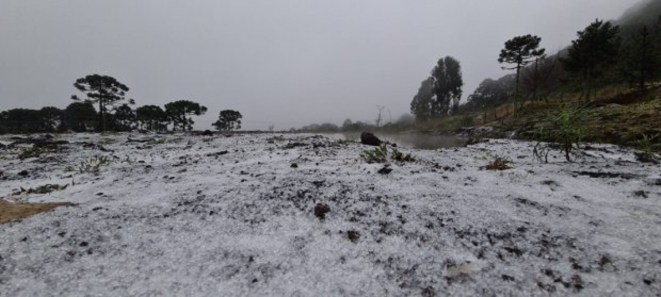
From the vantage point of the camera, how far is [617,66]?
32.7m

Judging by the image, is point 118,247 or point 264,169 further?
point 264,169

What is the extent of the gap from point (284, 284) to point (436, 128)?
4107 centimetres

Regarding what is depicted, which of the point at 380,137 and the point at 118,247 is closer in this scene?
the point at 118,247

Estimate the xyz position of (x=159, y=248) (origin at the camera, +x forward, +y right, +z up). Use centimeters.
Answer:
(187, -113, -66)

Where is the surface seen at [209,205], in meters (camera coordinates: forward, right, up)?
(2.57, -1.10, -0.52)

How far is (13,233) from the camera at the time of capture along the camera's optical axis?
2.02 meters

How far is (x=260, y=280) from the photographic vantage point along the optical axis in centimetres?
156

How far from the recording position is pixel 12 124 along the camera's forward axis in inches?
2034

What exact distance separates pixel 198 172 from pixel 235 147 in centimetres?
390

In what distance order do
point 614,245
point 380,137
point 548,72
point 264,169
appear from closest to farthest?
point 614,245, point 264,169, point 380,137, point 548,72

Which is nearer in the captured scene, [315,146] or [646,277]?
[646,277]

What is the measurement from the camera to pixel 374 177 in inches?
133

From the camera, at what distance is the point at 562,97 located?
1325 inches

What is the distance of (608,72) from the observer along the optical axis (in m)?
39.5

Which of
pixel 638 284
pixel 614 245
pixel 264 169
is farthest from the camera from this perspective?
pixel 264 169

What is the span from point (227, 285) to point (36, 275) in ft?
3.54

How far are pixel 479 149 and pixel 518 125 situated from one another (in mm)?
10924

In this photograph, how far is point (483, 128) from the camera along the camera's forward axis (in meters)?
20.3

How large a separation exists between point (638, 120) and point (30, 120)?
79.1m

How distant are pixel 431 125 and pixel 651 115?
3782 centimetres

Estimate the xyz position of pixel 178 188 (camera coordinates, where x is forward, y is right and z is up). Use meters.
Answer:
(3.17, -1.70, -0.45)

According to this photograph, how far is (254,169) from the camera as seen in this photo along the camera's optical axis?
4.03 meters
